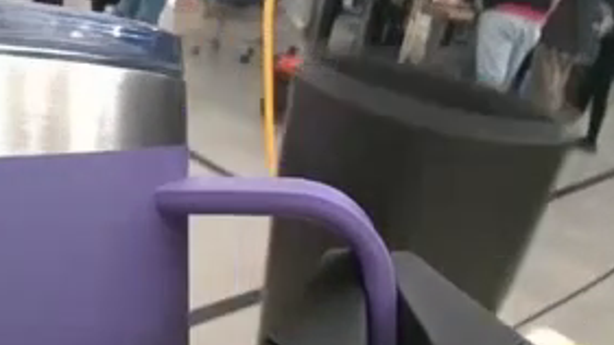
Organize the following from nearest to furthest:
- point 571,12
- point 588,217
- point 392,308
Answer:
1. point 392,308
2. point 588,217
3. point 571,12

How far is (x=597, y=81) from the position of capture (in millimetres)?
4579

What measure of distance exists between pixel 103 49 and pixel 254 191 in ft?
0.086

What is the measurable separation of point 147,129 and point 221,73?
4.861m

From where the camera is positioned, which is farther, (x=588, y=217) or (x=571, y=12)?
(x=571, y=12)

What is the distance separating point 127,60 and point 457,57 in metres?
4.543

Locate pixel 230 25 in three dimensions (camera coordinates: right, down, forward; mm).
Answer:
(-588, -1137, 5439)

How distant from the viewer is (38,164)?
0.083 meters

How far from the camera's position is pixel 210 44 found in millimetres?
5290

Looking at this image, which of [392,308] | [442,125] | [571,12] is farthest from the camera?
[571,12]

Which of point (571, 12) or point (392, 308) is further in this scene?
point (571, 12)

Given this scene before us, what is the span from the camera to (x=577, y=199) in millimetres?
3802

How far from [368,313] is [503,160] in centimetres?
8.4

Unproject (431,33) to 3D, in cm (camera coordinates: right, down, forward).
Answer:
(79.1, -88.4, 448.6)

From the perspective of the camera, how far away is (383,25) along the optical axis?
4.508m

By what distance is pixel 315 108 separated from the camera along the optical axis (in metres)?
0.168

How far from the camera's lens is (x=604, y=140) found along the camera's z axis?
4.809 metres

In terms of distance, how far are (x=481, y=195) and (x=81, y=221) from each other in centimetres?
10.1

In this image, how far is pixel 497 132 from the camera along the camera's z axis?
0.517ft

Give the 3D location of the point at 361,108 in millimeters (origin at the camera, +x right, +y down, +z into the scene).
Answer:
(12, -14, 158)

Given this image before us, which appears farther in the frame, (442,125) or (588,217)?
(588,217)

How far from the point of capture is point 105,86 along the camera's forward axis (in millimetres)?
89

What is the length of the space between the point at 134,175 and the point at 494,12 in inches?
163.85
